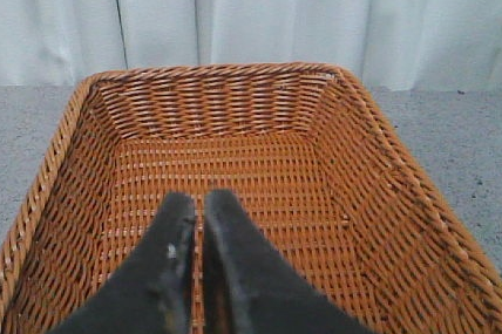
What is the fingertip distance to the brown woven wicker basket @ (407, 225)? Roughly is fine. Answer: Approximately 259mm
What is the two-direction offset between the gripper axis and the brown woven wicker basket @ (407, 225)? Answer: 127mm right and 118mm down
